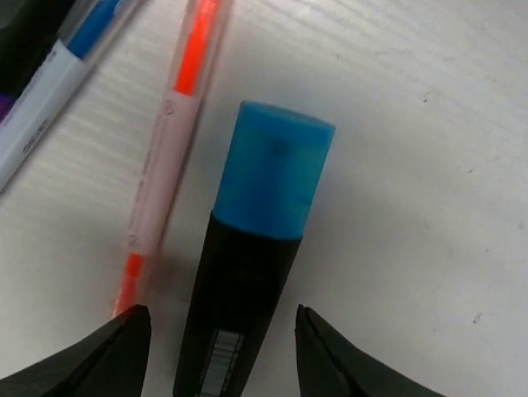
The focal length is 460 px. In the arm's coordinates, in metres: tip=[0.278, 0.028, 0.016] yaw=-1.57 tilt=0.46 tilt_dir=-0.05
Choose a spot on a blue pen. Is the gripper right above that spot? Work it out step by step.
Blue pen: at (108, 0)
Spot straight below the gripper: (221, 317)
Gap right in the image ≈ -0.027 m
Gap up in the image ≈ 0.090 m
Image right, in the arm's axes = (cos(yaw), sin(yaw)) = (cos(-1.57), sin(-1.57)) = (0.001, -1.000)
Image up, in the arm's axes = (-sin(yaw), cos(yaw)) = (1.000, 0.001)
Move = gap right · image right + gap up · image up = -0.027 · (0.001, -1.000) + 0.090 · (1.000, 0.001) = (0.090, 0.027) m
Goal = tip + move = (0.278, 0.028) + (0.090, 0.027) = (0.368, 0.055) m
Distance to move = √(0.090² + 0.027²) = 0.094 m
Lined up (within 0.02 m)? 0.094 ≥ 0.02, so no
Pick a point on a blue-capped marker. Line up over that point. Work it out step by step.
Blue-capped marker: at (281, 145)
Spot straight below the gripper: (221, 317)
Gap right in the image ≈ 0.016 m
Gap up in the image ≈ 0.056 m
Image right, in the arm's axes = (cos(yaw), sin(yaw)) = (cos(-1.57), sin(-1.57)) = (0.001, -1.000)
Image up, in the arm's axes = (-sin(yaw), cos(yaw)) = (1.000, 0.001)
Move = gap right · image right + gap up · image up = 0.016 · (0.001, -1.000) + 0.056 · (1.000, 0.001) = (0.056, -0.016) m
Goal = tip + move = (0.278, 0.028) + (0.056, -0.016) = (0.334, 0.012) m
Distance to move = √(0.056² + (-0.016)²) = 0.058 m
Lined up to begin with (within 0.02 m)? 0.058 ≥ 0.02, so no
